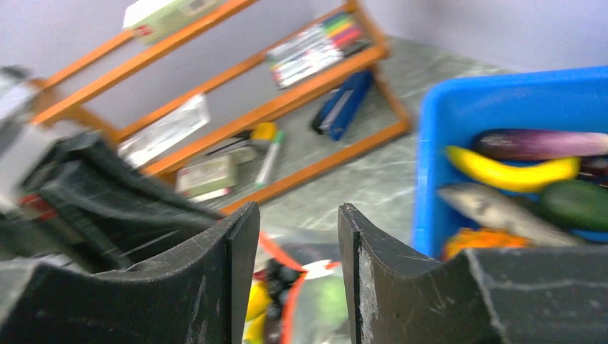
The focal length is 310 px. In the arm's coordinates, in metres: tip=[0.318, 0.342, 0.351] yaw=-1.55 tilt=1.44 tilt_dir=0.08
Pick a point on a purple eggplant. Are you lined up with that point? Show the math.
Purple eggplant: at (520, 145)
Where the gripper would land if it went straight down: (394, 309)
Error right in the image ≈ 0.196 m
Error up in the image ≈ 0.182 m
Image right, in the arm's axes = (cos(yaw), sin(yaw)) = (cos(-1.55), sin(-1.55)) = (0.021, -1.000)
Image up, in the arm's axes = (-sin(yaw), cos(yaw)) = (1.000, 0.021)
Move = error right × image right + error up × image up = 0.196 × (0.021, -1.000) + 0.182 × (1.000, 0.021) = (0.186, -0.192) m
Target = tip + move = (0.318, 0.342) + (0.186, -0.192) = (0.504, 0.150) m
Length of the move = √(0.186² + (-0.192)²) = 0.267 m
Lined up (within 0.02 m)? 0.267 ≥ 0.02, so no
